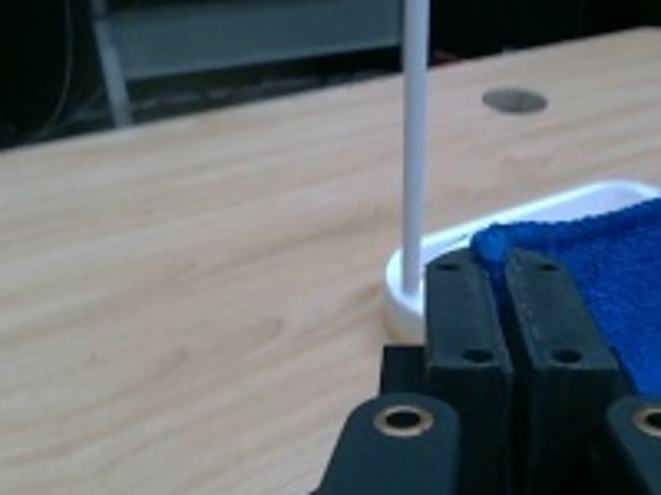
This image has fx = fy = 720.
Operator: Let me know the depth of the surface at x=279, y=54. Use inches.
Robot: Estimated at 71.2 inches.
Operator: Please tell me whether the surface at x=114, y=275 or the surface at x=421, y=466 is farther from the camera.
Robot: Looks like the surface at x=114, y=275.
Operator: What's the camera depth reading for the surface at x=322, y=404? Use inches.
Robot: Depth: 11.1 inches.
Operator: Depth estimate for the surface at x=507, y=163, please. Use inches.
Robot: It's about 17.6 inches away.
